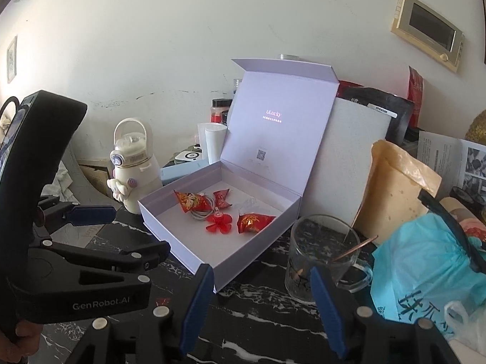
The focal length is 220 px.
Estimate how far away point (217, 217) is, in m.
0.387
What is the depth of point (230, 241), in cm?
38.1
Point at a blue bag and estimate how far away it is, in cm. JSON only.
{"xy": [426, 265], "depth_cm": 18.6}
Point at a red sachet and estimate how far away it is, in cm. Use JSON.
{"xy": [248, 222], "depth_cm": 38.0}
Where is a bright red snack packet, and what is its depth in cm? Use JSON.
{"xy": [190, 201], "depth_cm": 39.6}
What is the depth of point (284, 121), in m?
0.394
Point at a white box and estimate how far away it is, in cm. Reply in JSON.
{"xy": [277, 119], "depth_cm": 40.0}
